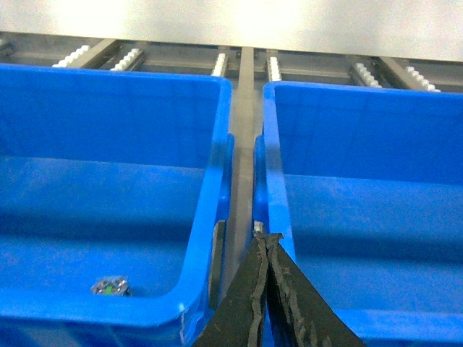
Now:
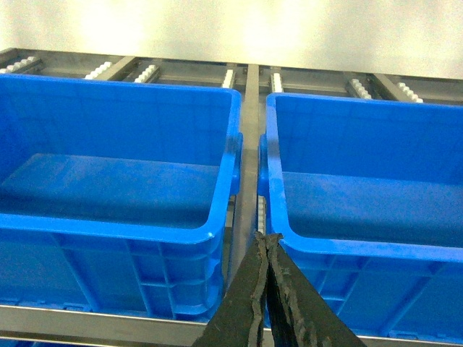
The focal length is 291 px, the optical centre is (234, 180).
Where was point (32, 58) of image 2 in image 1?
[0, 42]
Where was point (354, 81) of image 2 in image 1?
[358, 65]
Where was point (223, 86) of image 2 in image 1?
[213, 73]
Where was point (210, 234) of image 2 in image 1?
[181, 307]
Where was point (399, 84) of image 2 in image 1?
[408, 69]
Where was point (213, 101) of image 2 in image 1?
[197, 92]
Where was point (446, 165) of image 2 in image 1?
out of view
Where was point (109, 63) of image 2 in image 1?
[87, 47]
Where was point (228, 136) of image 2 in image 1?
[214, 141]
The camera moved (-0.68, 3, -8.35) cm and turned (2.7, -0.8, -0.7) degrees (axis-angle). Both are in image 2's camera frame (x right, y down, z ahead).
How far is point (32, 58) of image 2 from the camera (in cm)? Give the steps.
Match in image 1: (0, 42)
Lens distortion: small
With the camera's turn undone = (0, 42) rotated by (-2.7, 0.8, 0.7) degrees = (13, 57)
Parallax in x = 13 - 32 = -19 px
Pixels from centre = 13 - 234 = -221 px
Depth = (focal length × move right - pixels from centre × move ahead) / parallax = (291 × (-0.68) - (-221) × (-8.35)) / (-19) = (-197.88 - 1845.35) / (-19) = -2043.23 / (-19) = 107.5 cm
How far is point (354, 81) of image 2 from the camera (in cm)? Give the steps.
Match in image 1: (358, 65)
Lens distortion: small
With the camera's turn undone = (358, 65) rotated by (-2.7, 0.8, 0.7) degrees = (362, 81)
Parallax in x = 362 - 354 = 8 px, too small to triangulate
Depth by eye ≈ 101.1 cm
